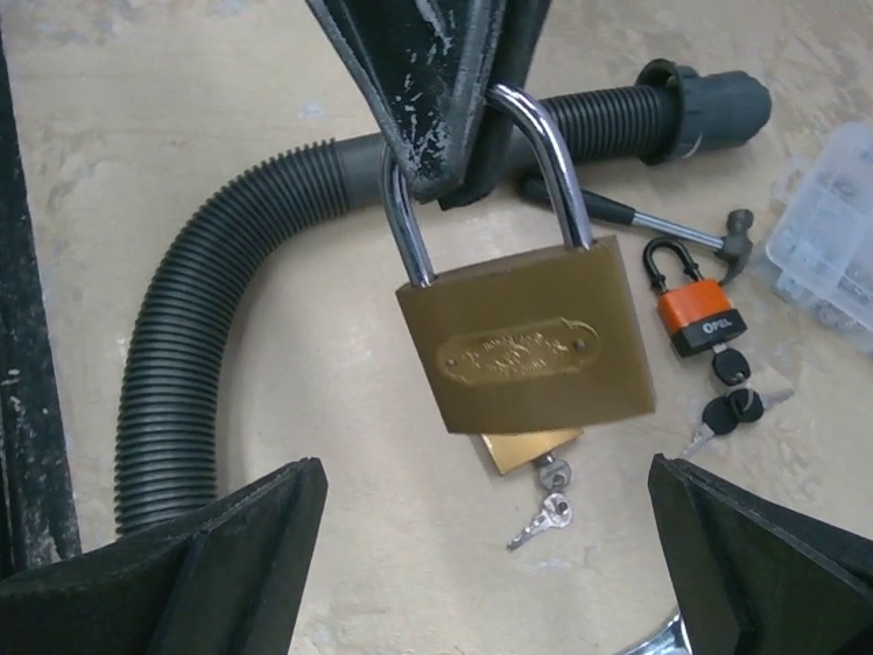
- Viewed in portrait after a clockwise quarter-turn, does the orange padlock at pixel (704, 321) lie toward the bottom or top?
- bottom
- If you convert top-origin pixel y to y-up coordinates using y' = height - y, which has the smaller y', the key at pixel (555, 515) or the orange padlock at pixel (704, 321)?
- the key
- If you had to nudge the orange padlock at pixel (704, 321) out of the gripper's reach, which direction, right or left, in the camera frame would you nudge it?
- right
